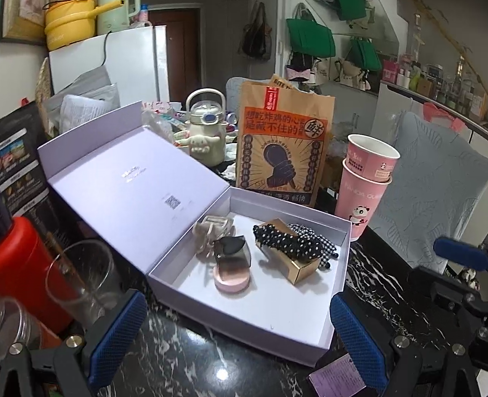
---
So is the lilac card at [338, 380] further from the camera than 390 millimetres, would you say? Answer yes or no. No.
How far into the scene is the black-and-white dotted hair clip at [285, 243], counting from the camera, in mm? 300
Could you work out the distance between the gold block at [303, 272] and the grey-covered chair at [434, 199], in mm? 715
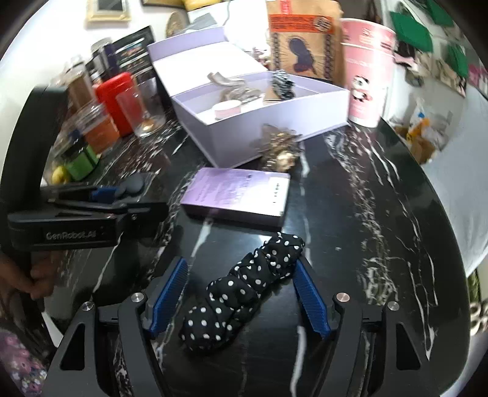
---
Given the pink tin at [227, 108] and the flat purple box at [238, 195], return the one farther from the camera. pink tin
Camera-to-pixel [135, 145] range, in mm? 318
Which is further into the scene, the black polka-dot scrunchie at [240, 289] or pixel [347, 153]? pixel [347, 153]
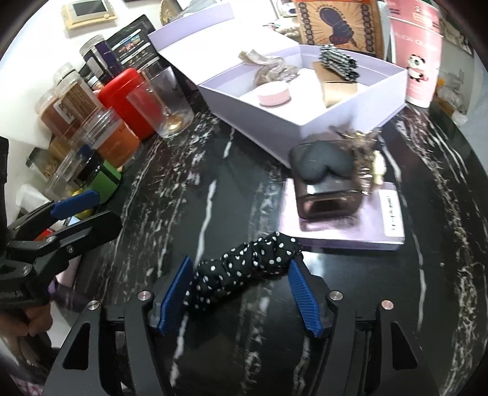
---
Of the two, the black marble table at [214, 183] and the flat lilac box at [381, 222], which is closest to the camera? flat lilac box
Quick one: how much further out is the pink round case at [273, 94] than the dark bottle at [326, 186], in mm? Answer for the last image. 119
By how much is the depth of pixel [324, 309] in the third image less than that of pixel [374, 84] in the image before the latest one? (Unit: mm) 106
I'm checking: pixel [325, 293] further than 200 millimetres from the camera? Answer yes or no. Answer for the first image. Yes.
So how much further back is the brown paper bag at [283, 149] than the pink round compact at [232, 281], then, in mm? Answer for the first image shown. 95
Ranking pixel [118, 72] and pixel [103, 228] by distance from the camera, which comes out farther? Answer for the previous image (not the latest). pixel [118, 72]
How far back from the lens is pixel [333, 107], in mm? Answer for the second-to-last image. 211
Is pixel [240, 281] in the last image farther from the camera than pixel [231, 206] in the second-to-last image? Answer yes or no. No.
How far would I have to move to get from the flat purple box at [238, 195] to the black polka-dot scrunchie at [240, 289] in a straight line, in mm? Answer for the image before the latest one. 81
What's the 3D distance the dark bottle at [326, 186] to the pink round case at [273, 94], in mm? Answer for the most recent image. 183
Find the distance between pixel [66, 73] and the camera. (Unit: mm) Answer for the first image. 644
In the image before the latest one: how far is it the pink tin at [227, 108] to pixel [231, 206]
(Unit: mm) 205
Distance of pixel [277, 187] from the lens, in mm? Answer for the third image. 164
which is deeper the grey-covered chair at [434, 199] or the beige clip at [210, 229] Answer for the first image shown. grey-covered chair
